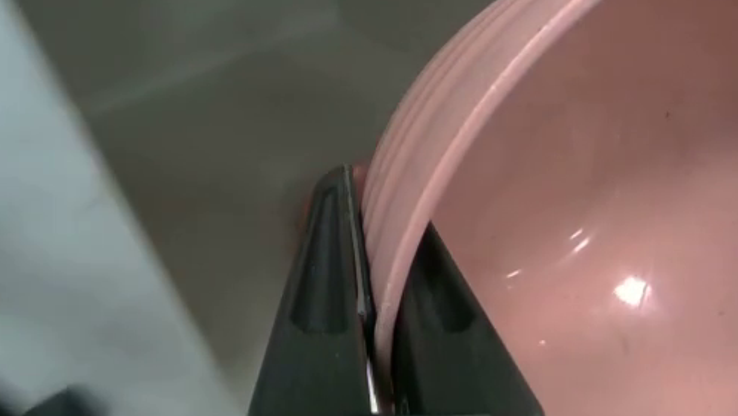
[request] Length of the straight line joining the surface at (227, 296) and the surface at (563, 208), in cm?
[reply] 26.7 cm
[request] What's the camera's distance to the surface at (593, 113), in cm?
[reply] 15.3 cm
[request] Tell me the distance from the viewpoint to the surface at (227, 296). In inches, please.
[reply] 14.2 in
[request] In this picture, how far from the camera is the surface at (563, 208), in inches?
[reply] 6.6 in
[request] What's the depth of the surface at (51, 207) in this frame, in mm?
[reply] 101 mm
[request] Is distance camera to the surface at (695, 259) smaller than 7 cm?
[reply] No
